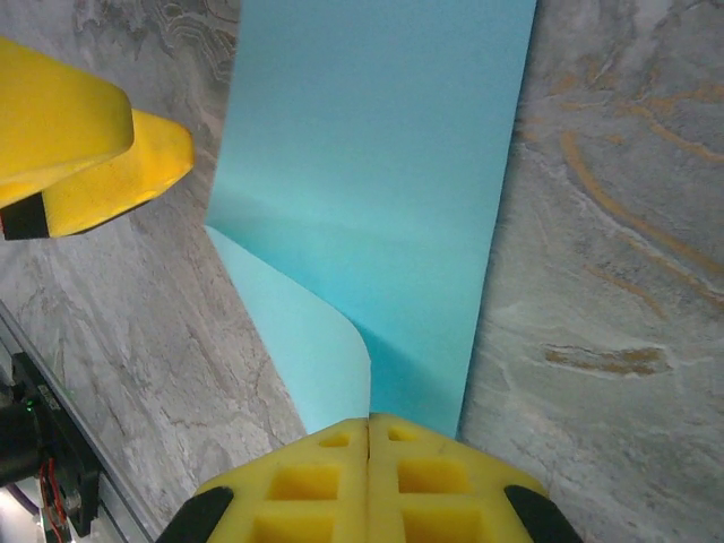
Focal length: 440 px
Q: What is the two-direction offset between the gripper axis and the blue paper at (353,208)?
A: Left by 0.4 centimeters / up by 3.1 centimeters
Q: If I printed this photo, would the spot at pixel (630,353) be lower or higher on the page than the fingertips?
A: Higher
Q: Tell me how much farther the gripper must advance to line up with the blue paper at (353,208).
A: Roughly 6.3 centimeters
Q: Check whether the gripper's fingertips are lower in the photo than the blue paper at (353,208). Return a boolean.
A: True
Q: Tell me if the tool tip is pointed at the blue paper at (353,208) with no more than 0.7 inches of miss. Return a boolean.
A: False
